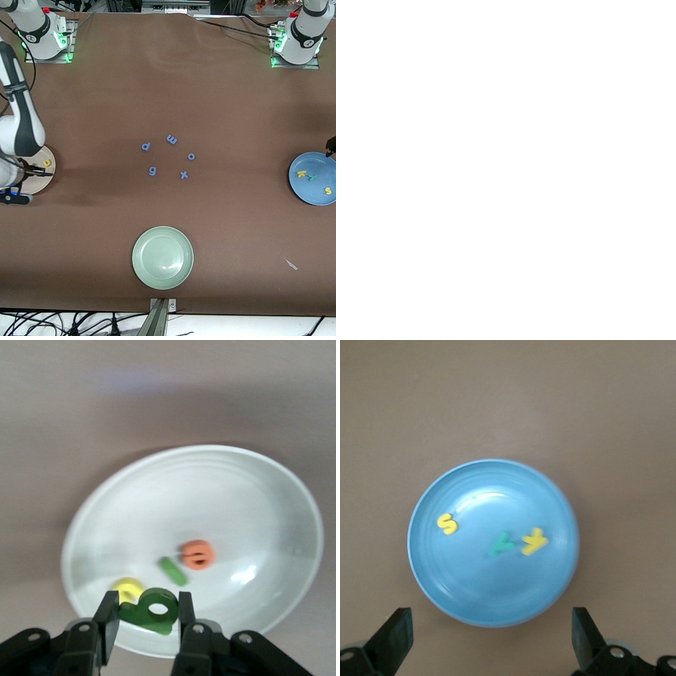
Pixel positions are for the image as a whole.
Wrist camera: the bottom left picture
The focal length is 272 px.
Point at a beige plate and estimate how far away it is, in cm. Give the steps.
Position in the image: (222, 494)
Opposite edges: (73, 520), (322, 553)
Apparent span = √((322 - 73)² + (553 - 520)²) = 251 px
Actual span ≈ 19.0 cm
Depth = focal length · actual span / apparent span = 272 · 19.0 / 251 = 20.6 cm
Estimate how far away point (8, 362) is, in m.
0.159
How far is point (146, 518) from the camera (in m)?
0.207
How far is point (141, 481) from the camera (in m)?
0.188
